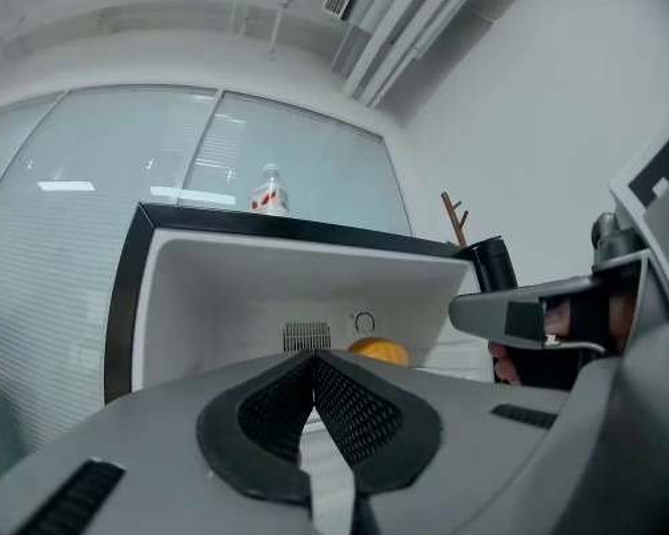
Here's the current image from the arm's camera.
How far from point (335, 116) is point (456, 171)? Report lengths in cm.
80.9 centimetres.
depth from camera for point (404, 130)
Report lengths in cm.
139.0 centimetres.
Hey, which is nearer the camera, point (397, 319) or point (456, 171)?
Point (397, 319).
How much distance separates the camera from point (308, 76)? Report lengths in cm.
111.9 centimetres.
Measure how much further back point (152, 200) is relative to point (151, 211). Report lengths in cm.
40.6 centimetres.
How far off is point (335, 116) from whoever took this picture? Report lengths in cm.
105.4 centimetres.
